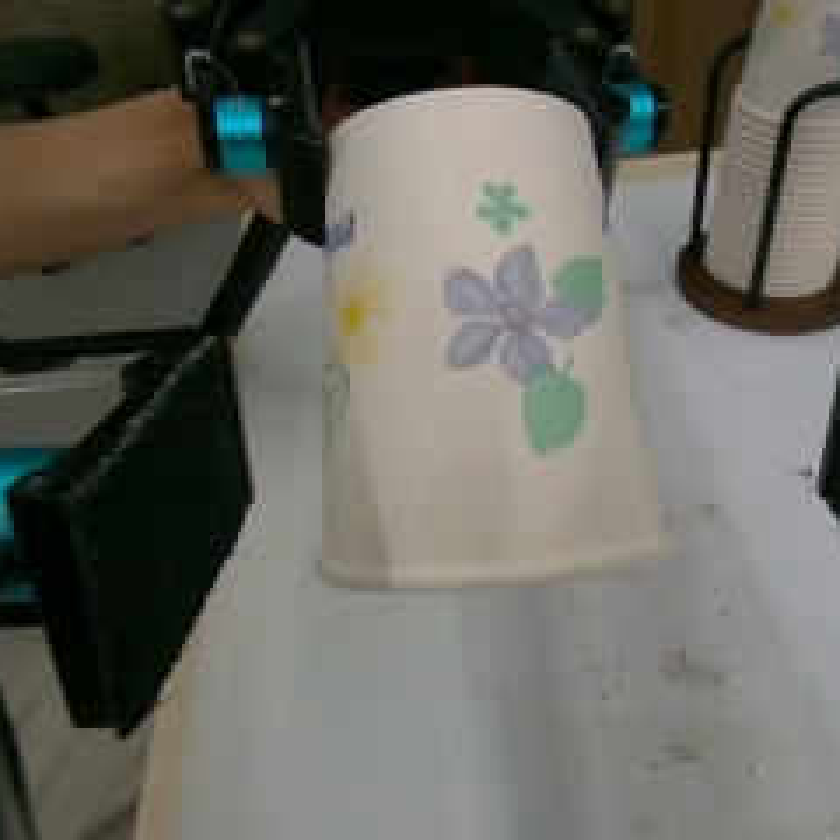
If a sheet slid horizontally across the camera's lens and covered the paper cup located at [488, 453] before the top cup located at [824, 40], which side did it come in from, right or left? Left.
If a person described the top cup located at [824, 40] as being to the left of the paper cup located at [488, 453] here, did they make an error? Yes.
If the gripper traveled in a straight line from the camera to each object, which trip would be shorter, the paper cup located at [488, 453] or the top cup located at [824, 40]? The paper cup.
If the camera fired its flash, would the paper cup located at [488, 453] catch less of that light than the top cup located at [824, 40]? No.
